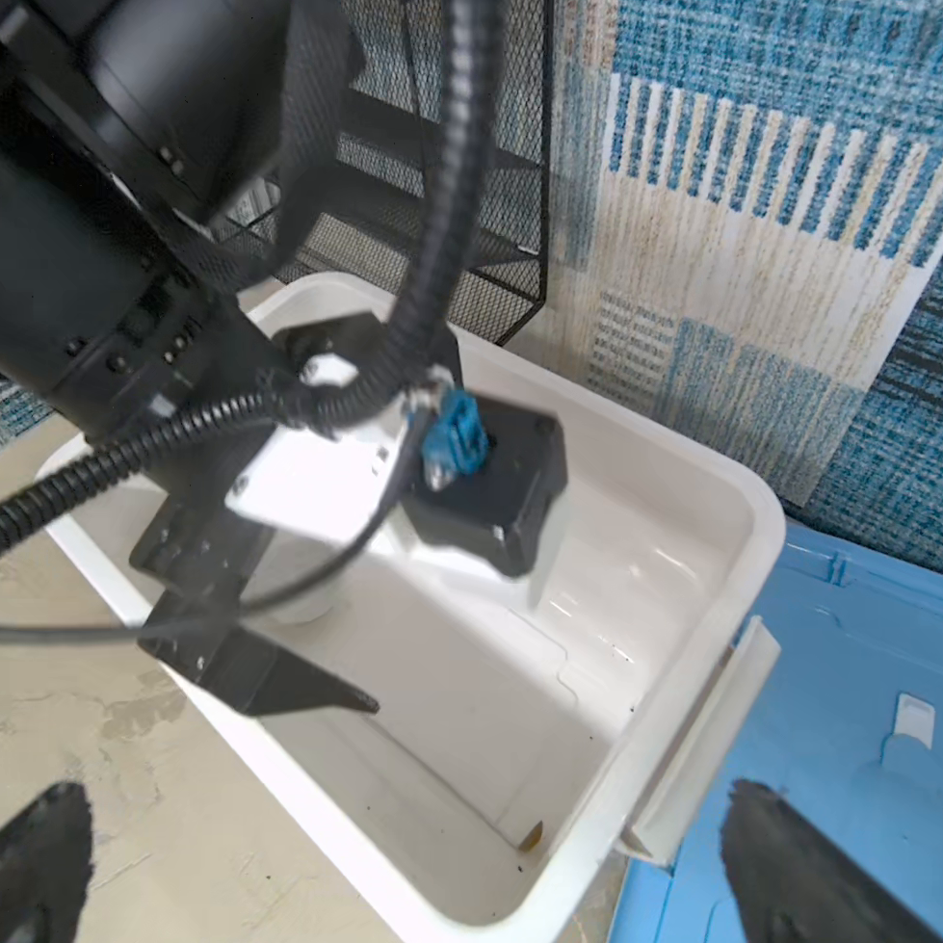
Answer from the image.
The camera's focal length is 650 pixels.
Q1. Moving the white handle which way, left or right, would make it more off-centre in the picture?
A1. Right

Q2. Answer true or false: in the wrist camera view, the gripper is to the right of the white handle.
A2. False

